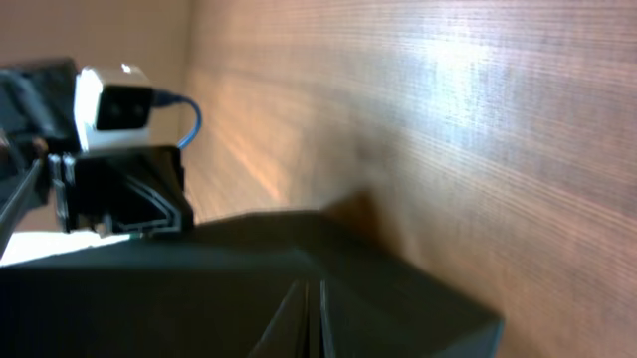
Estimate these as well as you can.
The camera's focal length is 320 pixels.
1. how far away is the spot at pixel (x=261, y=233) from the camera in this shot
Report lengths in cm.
Depth: 28 cm.
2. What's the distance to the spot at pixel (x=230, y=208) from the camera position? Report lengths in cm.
I'd estimate 55 cm.
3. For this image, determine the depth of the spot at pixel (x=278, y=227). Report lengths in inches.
Roughly 12 in from the viewpoint.
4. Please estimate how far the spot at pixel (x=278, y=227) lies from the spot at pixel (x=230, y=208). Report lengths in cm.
approx 28 cm
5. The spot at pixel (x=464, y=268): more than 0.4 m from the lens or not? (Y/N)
N
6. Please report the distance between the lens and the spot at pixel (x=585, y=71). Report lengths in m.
Close to 0.16 m.
